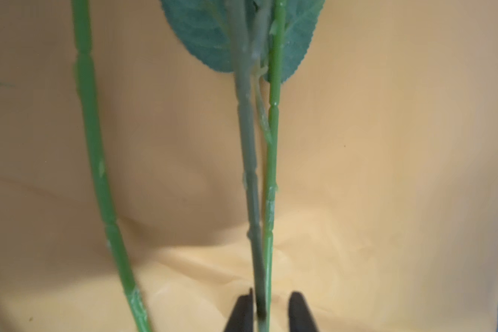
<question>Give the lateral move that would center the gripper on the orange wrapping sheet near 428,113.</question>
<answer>Roughly 11.2 centimetres right for the orange wrapping sheet near 428,113.</answer>
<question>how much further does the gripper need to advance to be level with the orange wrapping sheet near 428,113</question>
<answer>Close to 10.3 centimetres.</answer>
